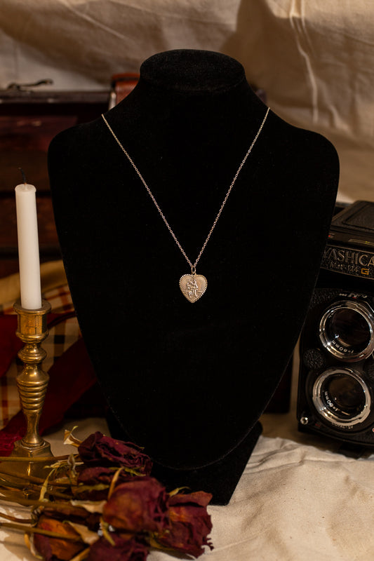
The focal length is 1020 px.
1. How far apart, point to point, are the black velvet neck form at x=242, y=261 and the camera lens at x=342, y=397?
Roughly 0.121 meters in a straight line.
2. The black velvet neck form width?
0.151 meters
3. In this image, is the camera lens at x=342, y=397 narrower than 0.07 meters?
yes
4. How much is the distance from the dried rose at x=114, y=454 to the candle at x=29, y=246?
0.126 meters
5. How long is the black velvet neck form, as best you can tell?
I make the black velvet neck form about 0.265 meters.
